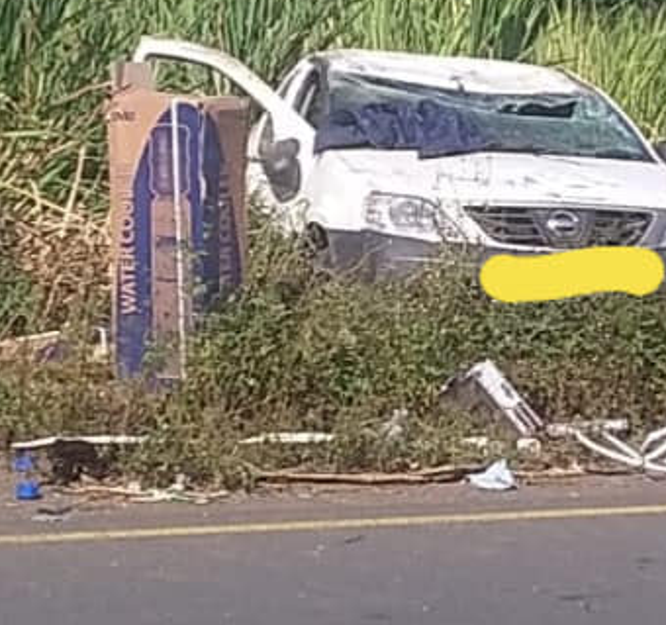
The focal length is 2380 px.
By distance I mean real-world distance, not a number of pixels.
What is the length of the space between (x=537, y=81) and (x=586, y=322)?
3217mm

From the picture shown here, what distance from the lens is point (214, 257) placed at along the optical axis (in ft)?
32.7

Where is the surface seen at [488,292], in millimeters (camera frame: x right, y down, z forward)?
(678, -85, 10392)

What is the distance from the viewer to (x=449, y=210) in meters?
10.9

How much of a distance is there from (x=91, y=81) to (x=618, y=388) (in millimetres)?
4000

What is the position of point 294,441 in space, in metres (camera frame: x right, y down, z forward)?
(-0.15, 0.49, 9.10)

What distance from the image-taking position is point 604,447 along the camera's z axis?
951 cm

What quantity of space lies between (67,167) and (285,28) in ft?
8.67

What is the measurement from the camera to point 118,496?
8.48 m

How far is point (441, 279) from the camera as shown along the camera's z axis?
1039cm

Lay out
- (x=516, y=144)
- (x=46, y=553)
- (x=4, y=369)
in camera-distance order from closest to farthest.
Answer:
(x=46, y=553) → (x=4, y=369) → (x=516, y=144)

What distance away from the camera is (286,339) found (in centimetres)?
971

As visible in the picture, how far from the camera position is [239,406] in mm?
9520

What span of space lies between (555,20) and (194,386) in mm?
8275

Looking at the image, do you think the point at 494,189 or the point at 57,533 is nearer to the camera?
the point at 57,533

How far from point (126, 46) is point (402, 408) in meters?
4.27

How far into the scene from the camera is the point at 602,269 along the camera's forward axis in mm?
10629

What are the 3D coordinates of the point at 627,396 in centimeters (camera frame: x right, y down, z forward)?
(125, 36, 1015)

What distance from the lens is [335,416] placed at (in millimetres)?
9575

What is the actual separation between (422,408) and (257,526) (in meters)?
1.85

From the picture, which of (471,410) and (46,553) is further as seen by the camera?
(471,410)

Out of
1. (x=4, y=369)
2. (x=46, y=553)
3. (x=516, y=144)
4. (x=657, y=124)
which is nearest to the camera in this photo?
(x=46, y=553)

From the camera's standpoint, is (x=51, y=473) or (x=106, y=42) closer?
(x=51, y=473)
